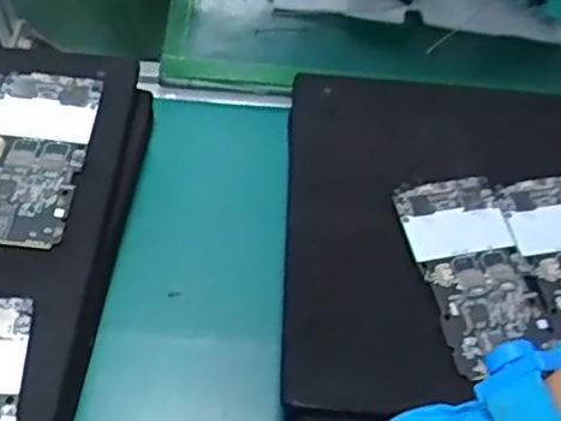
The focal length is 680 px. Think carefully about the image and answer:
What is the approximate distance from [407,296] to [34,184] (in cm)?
24.1

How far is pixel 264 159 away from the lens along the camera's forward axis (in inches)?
21.04

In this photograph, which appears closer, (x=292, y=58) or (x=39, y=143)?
(x=39, y=143)

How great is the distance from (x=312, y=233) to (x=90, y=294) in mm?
144

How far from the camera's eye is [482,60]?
1.864 ft

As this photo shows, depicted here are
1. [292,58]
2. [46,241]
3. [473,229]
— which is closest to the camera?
[46,241]

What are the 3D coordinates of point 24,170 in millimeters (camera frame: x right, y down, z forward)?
(-161, -25, 423)

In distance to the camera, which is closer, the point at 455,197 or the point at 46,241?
the point at 46,241

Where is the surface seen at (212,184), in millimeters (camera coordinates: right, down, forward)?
(-51, -19, 512)

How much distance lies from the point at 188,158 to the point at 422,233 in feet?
0.605

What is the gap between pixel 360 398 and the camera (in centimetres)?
39.0

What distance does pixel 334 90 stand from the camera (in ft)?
1.624

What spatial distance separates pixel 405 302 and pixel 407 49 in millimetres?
238

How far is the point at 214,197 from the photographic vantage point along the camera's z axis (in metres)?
0.508

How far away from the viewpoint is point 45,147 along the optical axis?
0.433 m

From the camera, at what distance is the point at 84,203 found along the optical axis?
1.386ft

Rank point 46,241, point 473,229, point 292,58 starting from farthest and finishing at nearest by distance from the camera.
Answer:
1. point 292,58
2. point 473,229
3. point 46,241

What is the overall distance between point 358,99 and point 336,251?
121 mm

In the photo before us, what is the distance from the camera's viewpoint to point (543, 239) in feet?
1.458

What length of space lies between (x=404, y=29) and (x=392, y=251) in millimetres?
228

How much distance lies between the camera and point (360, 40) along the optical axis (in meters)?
0.574

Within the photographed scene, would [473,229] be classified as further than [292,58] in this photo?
No

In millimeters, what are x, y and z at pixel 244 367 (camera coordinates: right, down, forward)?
(-23, 101, 439)
